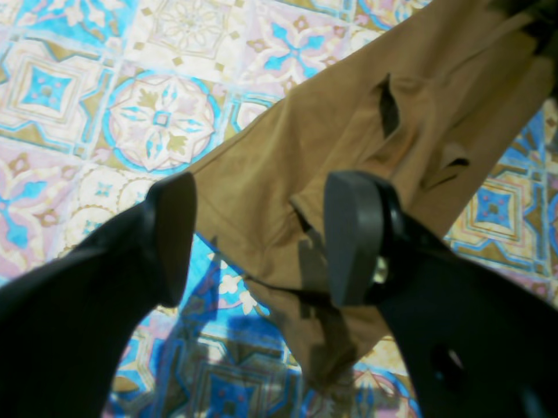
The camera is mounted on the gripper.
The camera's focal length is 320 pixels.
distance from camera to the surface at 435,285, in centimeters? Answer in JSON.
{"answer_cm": 6.9}

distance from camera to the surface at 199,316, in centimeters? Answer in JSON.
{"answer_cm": 20.7}

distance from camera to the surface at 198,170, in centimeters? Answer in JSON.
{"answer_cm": 22.5}

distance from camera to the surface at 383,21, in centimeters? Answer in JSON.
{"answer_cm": 27.8}

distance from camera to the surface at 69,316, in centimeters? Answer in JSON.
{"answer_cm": 5.9}

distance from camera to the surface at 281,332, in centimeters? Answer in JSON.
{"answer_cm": 21.0}

